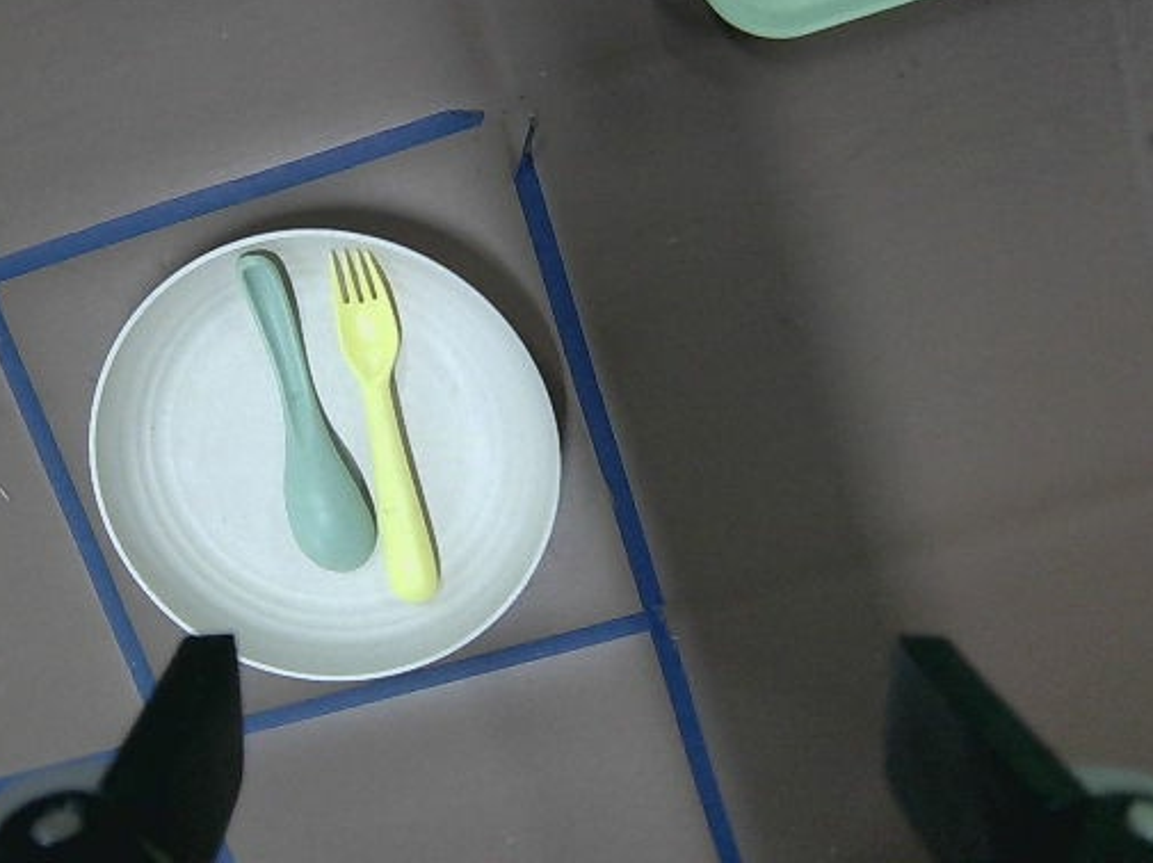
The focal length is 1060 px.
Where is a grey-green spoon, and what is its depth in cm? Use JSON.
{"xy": [327, 507], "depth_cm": 46.8}
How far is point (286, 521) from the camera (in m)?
0.48
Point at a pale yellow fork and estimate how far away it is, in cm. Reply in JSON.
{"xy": [368, 327], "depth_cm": 45.1}
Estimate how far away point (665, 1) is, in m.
0.42
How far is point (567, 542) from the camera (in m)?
0.48
